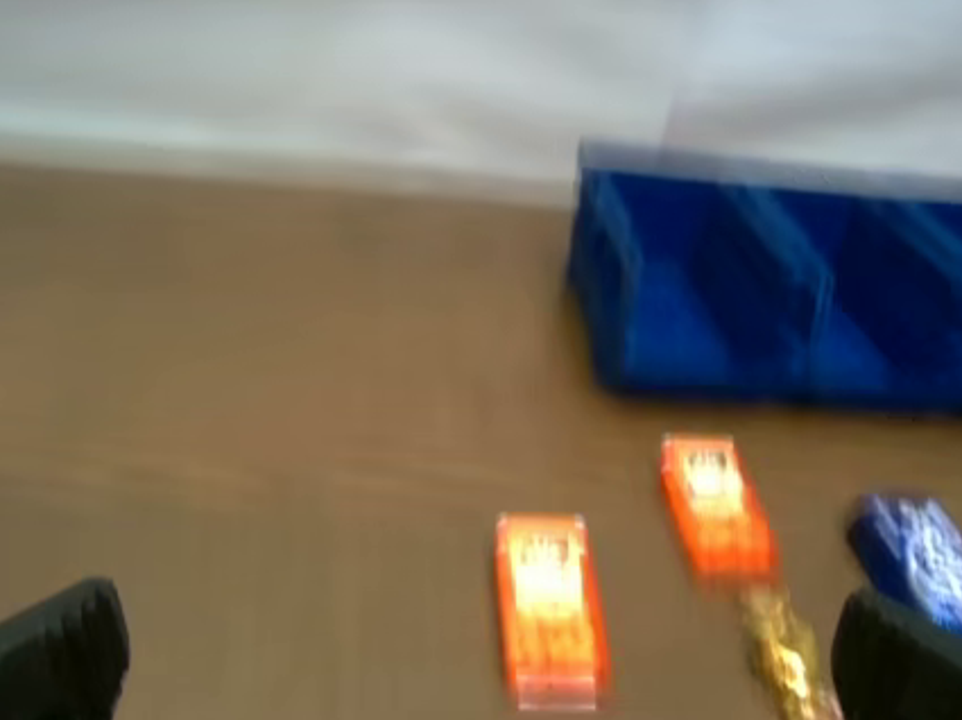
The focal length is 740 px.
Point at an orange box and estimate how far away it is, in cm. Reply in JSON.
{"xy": [557, 660], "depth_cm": 25.9}
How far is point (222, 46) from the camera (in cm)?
52.3
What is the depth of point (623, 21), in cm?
52.1
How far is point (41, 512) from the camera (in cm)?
28.8
